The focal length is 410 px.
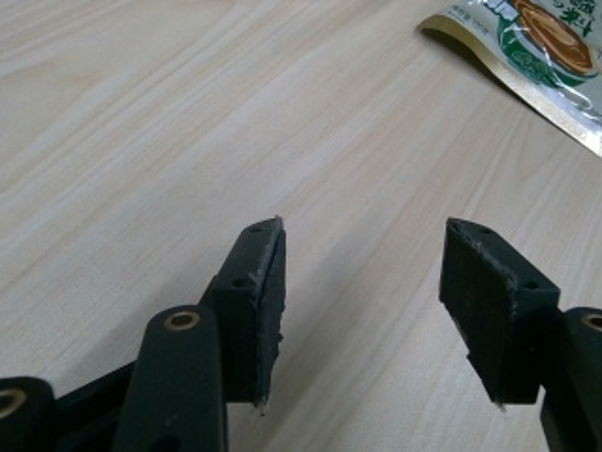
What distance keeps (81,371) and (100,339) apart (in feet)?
0.03

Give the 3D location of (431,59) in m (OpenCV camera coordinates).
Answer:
(0.069, -0.088, 0.211)

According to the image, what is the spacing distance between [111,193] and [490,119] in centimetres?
17.6

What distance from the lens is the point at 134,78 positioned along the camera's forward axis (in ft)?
0.58

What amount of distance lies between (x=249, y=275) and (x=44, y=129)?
0.422ft

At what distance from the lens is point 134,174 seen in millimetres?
158

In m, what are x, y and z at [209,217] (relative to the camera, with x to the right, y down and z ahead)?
(-0.034, -0.003, 0.156)

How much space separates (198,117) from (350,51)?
8.6 cm

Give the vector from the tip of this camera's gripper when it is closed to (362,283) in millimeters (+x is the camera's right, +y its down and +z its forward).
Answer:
(6, 14, 41)

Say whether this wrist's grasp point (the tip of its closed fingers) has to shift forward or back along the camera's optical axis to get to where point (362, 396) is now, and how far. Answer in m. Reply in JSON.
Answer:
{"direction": "forward", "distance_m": 0.024}

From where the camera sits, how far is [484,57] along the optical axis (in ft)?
0.68

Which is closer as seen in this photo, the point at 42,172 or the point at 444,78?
the point at 42,172

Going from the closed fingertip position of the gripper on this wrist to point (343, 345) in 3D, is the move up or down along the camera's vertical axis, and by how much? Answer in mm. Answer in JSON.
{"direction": "down", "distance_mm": 35}

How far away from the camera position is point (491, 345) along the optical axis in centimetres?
7.6

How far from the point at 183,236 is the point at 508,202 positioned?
14.1 centimetres

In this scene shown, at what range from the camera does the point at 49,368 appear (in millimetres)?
128

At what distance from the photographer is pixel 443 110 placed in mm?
198

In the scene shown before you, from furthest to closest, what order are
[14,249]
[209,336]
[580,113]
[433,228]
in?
[580,113]
[433,228]
[14,249]
[209,336]

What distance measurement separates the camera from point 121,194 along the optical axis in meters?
0.15

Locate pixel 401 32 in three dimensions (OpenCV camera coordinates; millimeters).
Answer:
(55, -104, 217)

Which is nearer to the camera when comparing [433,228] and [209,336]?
[209,336]

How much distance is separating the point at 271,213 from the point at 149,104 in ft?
0.23

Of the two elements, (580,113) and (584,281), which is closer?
(584,281)

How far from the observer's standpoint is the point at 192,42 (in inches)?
7.50

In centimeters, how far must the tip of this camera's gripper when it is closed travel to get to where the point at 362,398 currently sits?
5.6

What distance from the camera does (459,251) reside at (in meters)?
0.09

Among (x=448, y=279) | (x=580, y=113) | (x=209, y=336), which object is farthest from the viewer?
(x=580, y=113)
